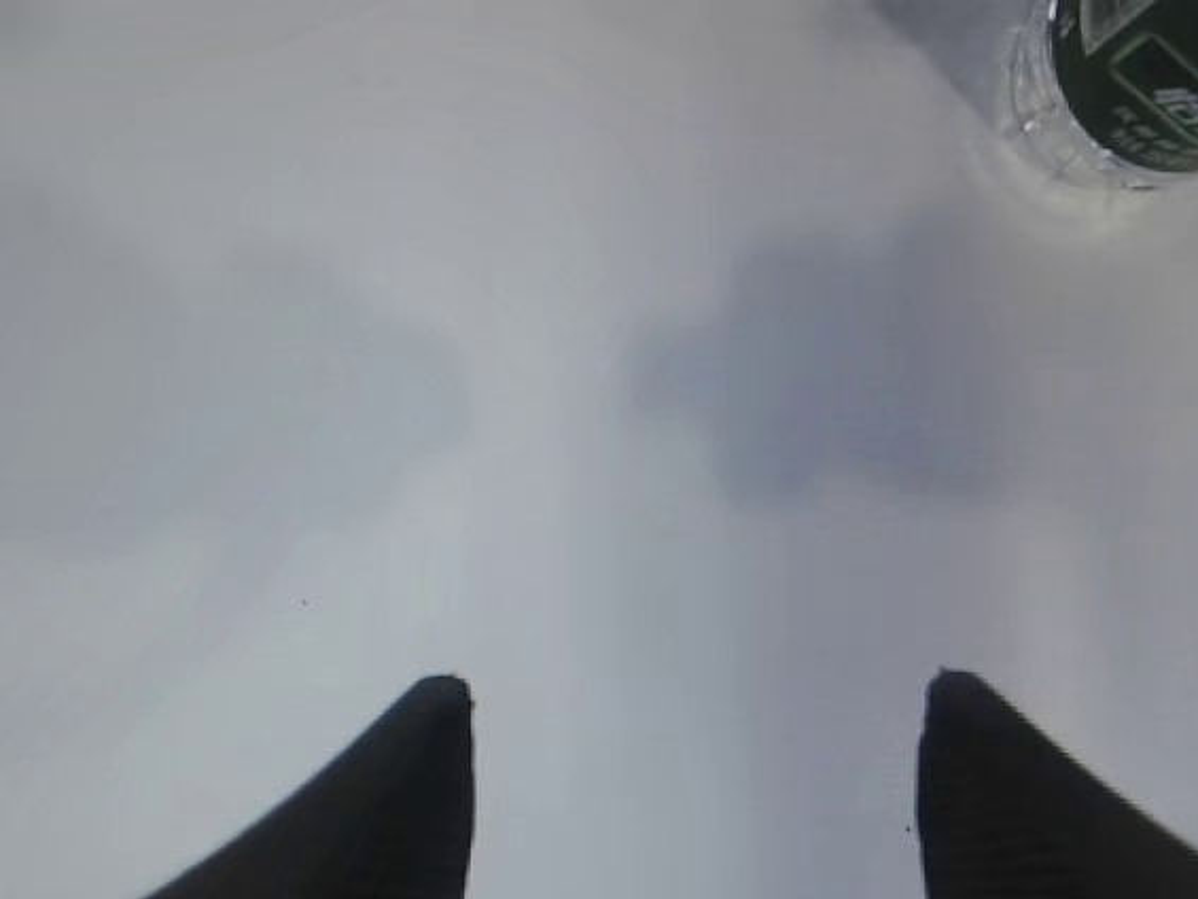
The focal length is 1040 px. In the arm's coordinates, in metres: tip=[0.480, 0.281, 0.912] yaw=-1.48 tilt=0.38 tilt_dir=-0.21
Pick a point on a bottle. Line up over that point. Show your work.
Bottle: at (1137, 94)
Spot straight below the gripper: (626, 599)
Error right in the picture: about 0.101 m
Error up in the picture: about 0.109 m
Picture right, in the arm's axes = (cos(yaw), sin(yaw)) = (cos(-1.48), sin(-1.48)) = (0.091, -0.996)
Picture up, in the arm's axes = (-sin(yaw), cos(yaw)) = (0.996, 0.091)
Move = error right * picture right + error up * picture up = 0.101 * (0.091, -0.996) + 0.109 * (0.996, 0.091) = (0.118, -0.091) m
Target = tip + move = (0.480, 0.281) + (0.118, -0.091) = (0.598, 0.190) m
Distance to move = sqrt(0.118^2 + (-0.091)^2) = 0.149 m
Lined up to begin with (within 0.02 m)? 0.149 >= 0.02, so no
